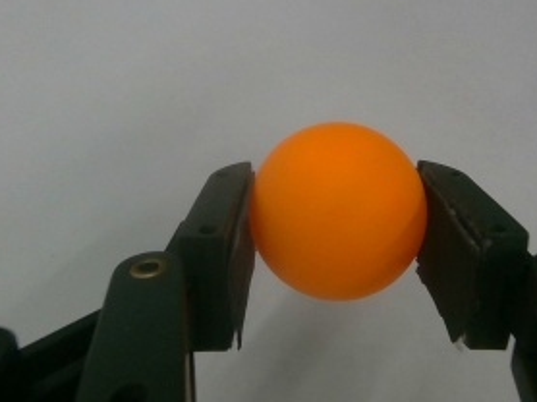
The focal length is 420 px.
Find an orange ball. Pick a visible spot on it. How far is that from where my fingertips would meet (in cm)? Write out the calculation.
Where the fingertips would meet: at (329, 198), depth ≈ 11.4 cm
Orange ball: at (337, 215), depth ≈ 6.9 cm
Forward = object depth − fingertip depth = 6.9 − 11.4 = -4.5 cm
Right of the fingertips ≈ -0.2 cm
Down from the fingertips ≈ 0.0 cm
Total distance = √(forward² + right² + down²) = √((-4.5)² + (-0.2)² + 0.0²) = 4.5 cm
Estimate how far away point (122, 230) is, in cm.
15.8
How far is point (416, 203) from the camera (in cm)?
8.0
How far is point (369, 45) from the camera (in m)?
0.244
